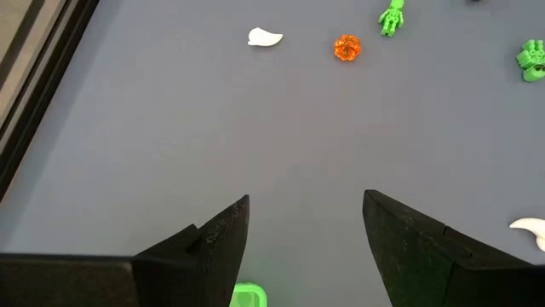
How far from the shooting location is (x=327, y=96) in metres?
0.251

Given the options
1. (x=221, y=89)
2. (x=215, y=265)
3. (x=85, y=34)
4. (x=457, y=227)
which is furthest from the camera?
(x=85, y=34)

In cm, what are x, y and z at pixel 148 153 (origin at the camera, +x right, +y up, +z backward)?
(-11.7, 0.2, -25.5)

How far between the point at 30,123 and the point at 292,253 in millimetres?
277

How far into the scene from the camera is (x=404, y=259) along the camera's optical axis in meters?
0.076

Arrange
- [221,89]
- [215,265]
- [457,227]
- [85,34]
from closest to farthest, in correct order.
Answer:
[215,265] < [457,227] < [221,89] < [85,34]

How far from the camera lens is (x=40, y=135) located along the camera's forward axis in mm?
268

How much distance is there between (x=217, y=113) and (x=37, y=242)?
20.0 centimetres

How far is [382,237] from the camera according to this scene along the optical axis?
8.7 centimetres

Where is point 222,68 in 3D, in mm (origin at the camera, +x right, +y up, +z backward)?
(-50, 85, -266)

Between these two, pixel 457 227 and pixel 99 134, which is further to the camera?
pixel 99 134

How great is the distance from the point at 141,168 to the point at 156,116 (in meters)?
0.051

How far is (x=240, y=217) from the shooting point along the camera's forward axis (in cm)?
8.9

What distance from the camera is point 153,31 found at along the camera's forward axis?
28.1 centimetres

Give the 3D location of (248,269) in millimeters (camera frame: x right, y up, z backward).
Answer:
(-22, -94, -227)

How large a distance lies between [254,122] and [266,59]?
6.4cm

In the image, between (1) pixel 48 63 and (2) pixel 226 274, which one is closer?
(2) pixel 226 274

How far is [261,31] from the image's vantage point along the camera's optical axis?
25.9cm

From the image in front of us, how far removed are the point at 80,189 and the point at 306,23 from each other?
26.6 cm

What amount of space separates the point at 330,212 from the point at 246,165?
8.3 cm

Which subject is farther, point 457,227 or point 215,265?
point 457,227

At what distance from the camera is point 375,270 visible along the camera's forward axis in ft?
0.716

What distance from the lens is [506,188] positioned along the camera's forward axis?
0.222 meters
